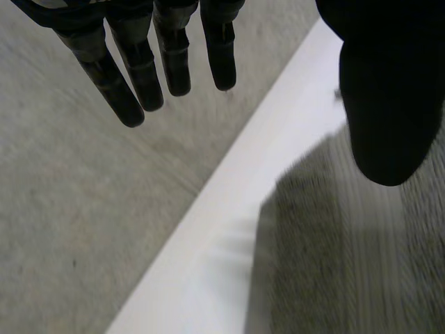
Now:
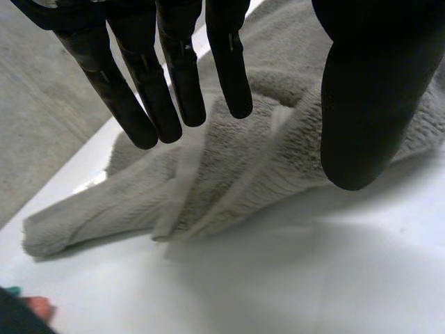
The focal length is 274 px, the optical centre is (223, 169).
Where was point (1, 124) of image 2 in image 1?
[118, 191]
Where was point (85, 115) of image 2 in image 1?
[193, 165]
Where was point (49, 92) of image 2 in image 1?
[157, 148]
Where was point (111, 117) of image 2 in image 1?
[220, 162]
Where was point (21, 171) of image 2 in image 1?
[138, 237]
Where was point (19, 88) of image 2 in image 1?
[131, 149]
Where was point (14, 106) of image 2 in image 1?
[128, 169]
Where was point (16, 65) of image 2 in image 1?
[126, 127]
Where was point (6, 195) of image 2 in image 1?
[127, 265]
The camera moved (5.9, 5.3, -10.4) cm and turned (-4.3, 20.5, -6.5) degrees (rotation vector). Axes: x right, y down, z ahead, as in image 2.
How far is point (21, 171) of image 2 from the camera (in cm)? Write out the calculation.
Match in image 1: (138, 237)
Lens distortion: small
Corrected for the turn = (138, 237) rotated by (4.3, -20.5, 6.5) degrees = (6, 209)
Parallax in y = 209 - 171 = 38 px
Pixels from centre = 209 - 169 = 40 px
Depth = (focal length · move down - pixels from centre · move ahead) / parallax = (274 · 5.3 - 40 · (-10.4)) / 38 = (1452.2 - (-416)) / 38 = 1868.2 / 38 = 49.2 cm
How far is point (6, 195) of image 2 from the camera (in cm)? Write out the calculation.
Match in image 1: (127, 265)
Lens distortion: small
Corrected for the turn = (127, 265) rotated by (4.3, -20.5, 6.5) degrees = (-13, 242)
Parallax in y = 242 - 195 = 47 px
Pixels from centre = 242 - 169 = 73 px
Depth = (focal length · move down - pixels from centre · move ahead) / parallax = (274 · 5.3 - 73 · (-10.4)) / 47 = (1452.2 - (-759.2)) / 47 = 2211.4 / 47 = 47.1 cm
